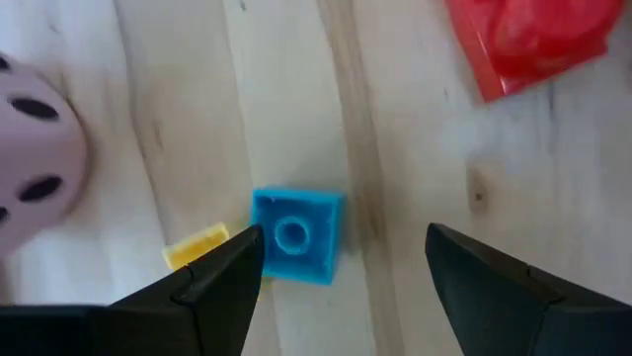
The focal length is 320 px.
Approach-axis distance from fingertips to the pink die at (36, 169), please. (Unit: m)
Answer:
0.028 m or so.
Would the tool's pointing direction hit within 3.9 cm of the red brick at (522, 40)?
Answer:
No
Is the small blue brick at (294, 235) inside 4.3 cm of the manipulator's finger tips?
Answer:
Yes
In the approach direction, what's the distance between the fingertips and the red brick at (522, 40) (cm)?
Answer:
0.6 cm along the approach axis.
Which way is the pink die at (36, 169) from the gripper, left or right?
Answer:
left
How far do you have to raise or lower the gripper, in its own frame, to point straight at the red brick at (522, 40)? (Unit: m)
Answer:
Go 0.062 m up.
